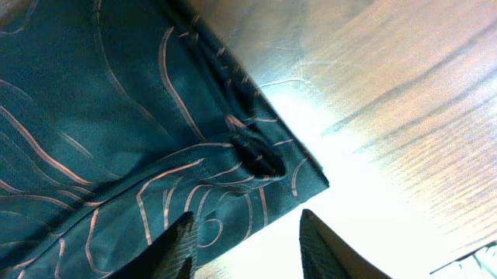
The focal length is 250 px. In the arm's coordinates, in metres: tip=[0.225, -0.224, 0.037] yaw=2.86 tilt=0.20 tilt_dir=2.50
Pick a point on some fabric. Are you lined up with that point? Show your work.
Fabric: pixel (147, 139)
Going straight down, the gripper lands at: (229, 159)
Error right in the picture ≈ -0.040 m
Error up in the picture ≈ 0.016 m
Picture right, in the arm's axes = (cos(yaw), sin(yaw)) = (cos(2.86), sin(2.86)) = (-0.961, 0.278)
Picture up, in the arm's axes = (-sin(yaw), cos(yaw)) = (-0.278, -0.961)
Move = error right × picture right + error up × picture up = -0.040 × (-0.961, 0.278) + 0.016 × (-0.278, -0.961) = (0.034, -0.026) m
Target = tip + move = (0.225, -0.224) + (0.034, -0.026) = (0.259, -0.250) m
Distance to move = √(0.034² + (-0.026)²) = 0.043 m
Lined up (within 0.02 m)? 0.043 ≥ 0.02, so no
